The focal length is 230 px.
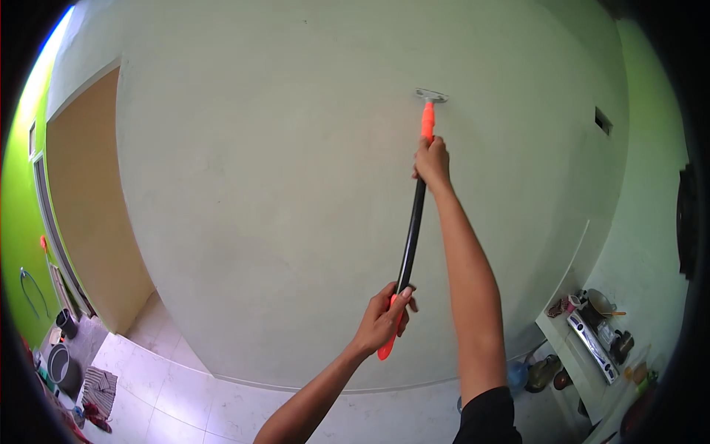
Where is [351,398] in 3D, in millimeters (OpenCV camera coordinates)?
(33, 1240, 1255)

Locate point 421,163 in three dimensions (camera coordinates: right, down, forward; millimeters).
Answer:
(139, -110, 401)

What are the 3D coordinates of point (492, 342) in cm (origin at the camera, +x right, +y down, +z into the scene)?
(20.6, 17.0, 24.0)

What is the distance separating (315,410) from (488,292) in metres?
0.334

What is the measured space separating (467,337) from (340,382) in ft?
0.700

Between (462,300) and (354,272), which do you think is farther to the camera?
(354,272)

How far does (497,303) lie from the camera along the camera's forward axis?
272 millimetres

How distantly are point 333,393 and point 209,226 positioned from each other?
629 mm

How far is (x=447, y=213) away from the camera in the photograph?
0.354 m

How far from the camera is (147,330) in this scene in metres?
1.487

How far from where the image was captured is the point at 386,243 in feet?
2.424

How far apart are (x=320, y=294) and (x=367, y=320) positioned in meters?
0.497

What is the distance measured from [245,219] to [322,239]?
0.249 metres

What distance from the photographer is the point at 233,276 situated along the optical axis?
75.1cm

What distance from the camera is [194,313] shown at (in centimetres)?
82.1

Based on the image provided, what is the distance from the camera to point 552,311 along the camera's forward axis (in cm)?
95.9

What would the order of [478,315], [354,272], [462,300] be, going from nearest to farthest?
[478,315] < [462,300] < [354,272]

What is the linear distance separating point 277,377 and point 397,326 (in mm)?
1281

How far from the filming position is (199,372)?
3.827ft

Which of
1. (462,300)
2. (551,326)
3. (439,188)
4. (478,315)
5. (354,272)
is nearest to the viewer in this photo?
(478,315)

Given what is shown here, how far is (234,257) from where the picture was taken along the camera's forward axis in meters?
0.714

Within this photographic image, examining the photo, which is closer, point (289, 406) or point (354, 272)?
point (289, 406)
